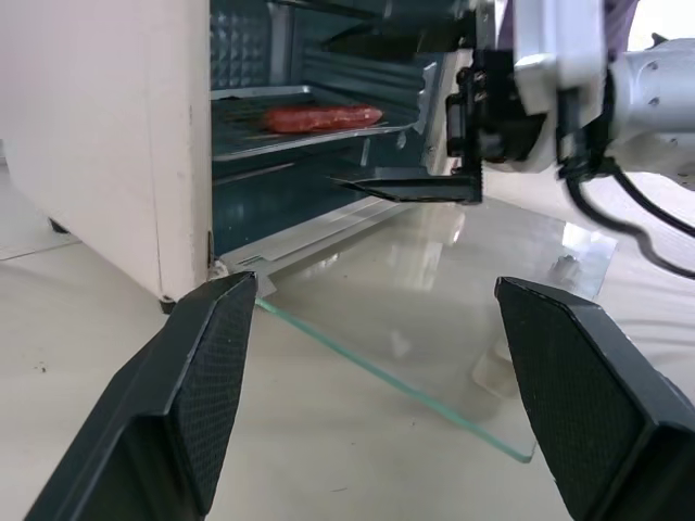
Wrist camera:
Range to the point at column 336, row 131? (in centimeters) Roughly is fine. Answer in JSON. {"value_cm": 33}
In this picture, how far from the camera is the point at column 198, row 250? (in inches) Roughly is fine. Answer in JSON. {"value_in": 8}
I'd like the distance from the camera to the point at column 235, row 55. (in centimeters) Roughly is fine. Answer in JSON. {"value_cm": 40}
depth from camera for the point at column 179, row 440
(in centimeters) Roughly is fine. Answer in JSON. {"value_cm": 6}
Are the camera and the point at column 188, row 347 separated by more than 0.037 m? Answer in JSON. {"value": true}
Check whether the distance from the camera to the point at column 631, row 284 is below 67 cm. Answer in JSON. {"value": true}
